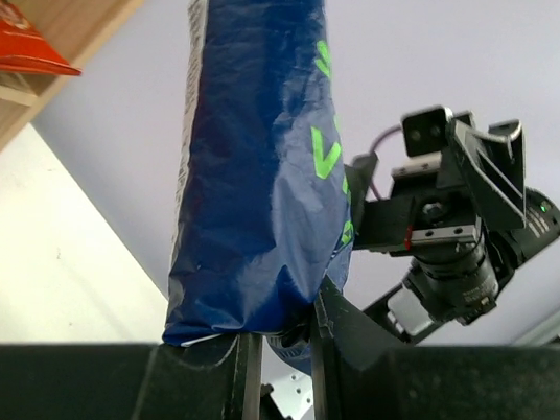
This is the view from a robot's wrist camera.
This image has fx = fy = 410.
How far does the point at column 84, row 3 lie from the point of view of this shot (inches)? Its depth is about 16.7 inches.
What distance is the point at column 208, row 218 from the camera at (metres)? Depth: 0.097 metres.
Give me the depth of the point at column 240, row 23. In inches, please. Around 4.7 inches.
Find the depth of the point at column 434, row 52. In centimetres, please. Maybe 74.3 centimetres.
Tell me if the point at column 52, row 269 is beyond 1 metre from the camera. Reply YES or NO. NO
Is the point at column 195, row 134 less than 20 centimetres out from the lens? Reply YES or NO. YES
